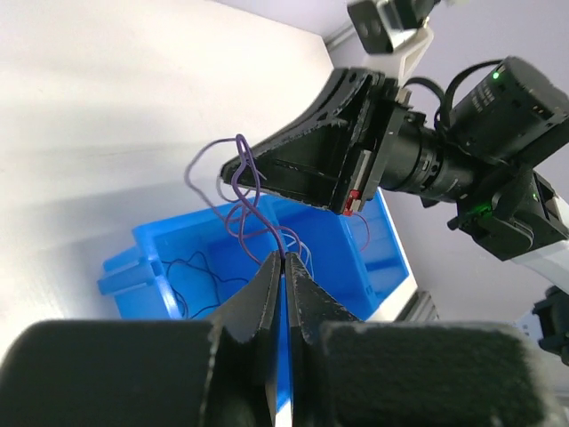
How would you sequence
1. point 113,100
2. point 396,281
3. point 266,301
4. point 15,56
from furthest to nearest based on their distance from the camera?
point 396,281 > point 113,100 > point 15,56 > point 266,301

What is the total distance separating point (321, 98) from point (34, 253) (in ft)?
0.932

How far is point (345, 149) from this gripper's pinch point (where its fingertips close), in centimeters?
12.2

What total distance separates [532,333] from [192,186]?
490 millimetres

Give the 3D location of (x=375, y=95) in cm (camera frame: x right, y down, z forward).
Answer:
(6.0, -8.2, 23.2)

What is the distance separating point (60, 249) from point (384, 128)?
307 mm

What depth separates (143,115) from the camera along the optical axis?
1.422 ft

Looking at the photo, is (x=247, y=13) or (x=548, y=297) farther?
(x=247, y=13)

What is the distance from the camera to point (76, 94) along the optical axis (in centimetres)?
37.8

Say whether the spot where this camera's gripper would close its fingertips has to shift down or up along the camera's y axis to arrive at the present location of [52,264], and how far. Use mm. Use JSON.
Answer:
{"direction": "down", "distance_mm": 25}

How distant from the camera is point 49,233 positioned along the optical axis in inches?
12.69

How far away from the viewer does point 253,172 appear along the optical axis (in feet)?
0.752

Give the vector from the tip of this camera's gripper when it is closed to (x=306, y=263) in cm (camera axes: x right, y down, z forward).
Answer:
(3.3, 5.3, 40.1)

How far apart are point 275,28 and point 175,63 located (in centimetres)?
32.6

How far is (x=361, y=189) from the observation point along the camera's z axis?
0.247m

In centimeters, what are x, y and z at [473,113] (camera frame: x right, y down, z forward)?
(13.2, -7.5, 24.4)

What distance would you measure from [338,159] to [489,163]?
0.391 ft

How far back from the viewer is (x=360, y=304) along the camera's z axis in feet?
1.668

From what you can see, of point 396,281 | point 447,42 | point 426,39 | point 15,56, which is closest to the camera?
point 426,39

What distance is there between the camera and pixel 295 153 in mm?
241

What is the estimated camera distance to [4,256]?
293 millimetres

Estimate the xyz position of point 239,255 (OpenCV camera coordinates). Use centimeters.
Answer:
(-5.6, 4.4, 41.4)

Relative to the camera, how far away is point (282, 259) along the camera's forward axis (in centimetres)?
13.4

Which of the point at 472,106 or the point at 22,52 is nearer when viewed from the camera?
the point at 472,106

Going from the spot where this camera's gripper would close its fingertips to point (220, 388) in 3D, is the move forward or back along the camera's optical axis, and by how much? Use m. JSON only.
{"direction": "back", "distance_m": 0.112}

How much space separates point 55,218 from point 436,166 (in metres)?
0.345
